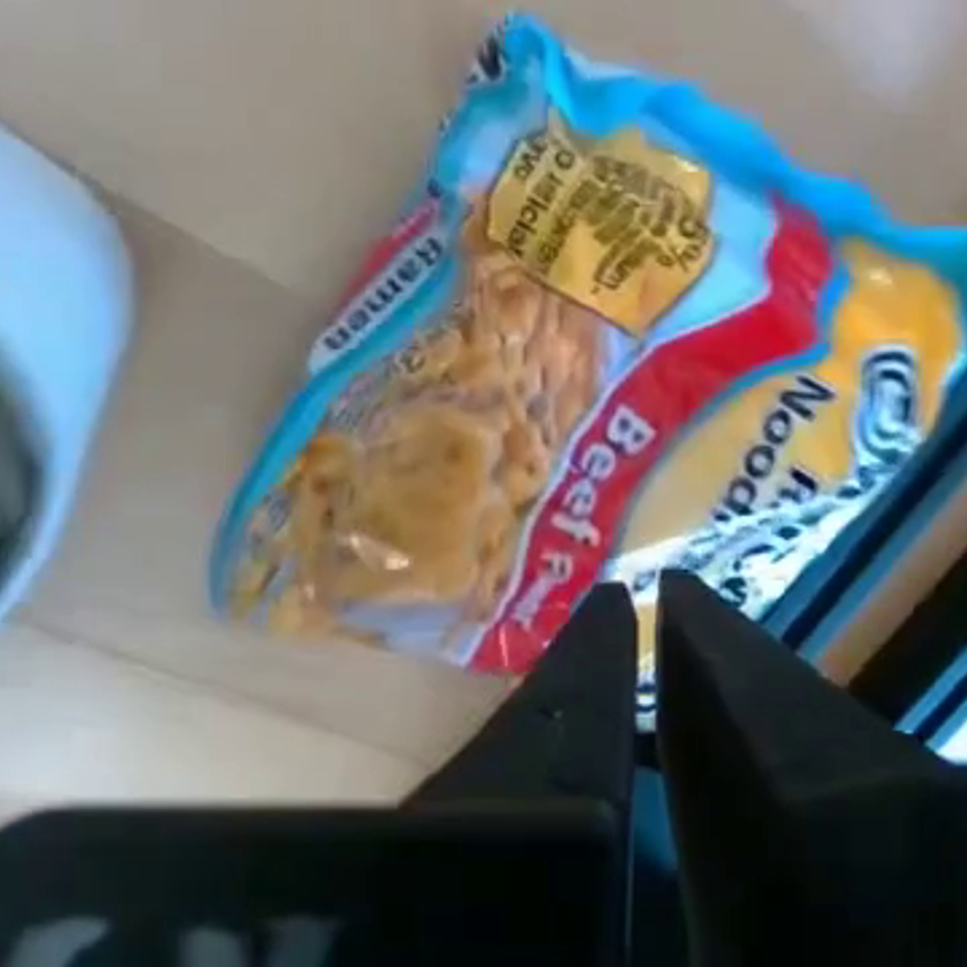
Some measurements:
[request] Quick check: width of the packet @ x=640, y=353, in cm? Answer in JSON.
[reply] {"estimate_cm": 10}
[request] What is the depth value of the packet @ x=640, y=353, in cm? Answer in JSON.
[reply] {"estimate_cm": 15}
